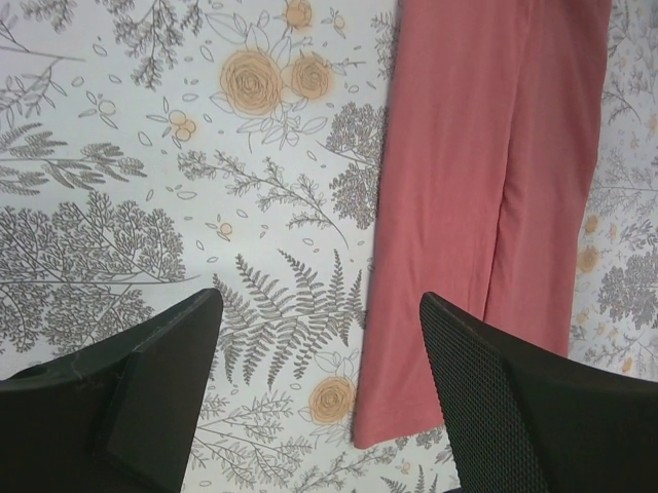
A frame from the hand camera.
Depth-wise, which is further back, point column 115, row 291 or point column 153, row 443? point column 115, row 291
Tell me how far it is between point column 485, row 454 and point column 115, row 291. about 21.6 cm
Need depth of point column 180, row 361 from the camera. about 11.0 cm
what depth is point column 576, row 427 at about 5.7 cm
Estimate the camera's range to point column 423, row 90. about 29.7 cm
